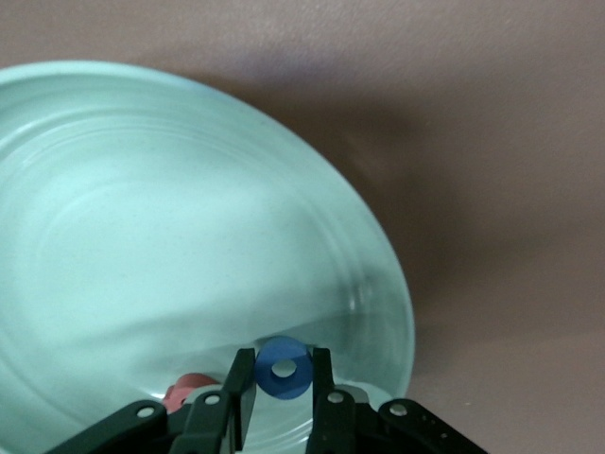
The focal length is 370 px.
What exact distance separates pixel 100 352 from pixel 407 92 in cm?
16.9

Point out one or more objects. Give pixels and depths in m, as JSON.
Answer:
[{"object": "green plate", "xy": [142, 236], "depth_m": 0.142}]

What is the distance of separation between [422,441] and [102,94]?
13.3cm

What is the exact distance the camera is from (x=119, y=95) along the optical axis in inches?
4.28

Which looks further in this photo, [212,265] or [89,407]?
[89,407]

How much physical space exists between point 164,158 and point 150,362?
97mm

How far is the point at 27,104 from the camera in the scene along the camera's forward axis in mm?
110

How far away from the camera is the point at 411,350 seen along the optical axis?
12.6 cm

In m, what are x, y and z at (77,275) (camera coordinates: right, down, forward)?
(-0.094, 0.018, 0.151)

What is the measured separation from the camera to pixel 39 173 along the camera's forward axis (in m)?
0.132

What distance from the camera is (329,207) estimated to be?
0.119 meters

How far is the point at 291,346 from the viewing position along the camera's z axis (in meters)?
0.147

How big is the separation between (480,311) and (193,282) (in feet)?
0.389

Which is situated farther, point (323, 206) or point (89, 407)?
point (89, 407)

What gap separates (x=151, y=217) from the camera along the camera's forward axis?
5.44 inches

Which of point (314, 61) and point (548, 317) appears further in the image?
point (548, 317)

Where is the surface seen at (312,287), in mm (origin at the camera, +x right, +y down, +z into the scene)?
(3, 22, 145)

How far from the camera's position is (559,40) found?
0.111 meters
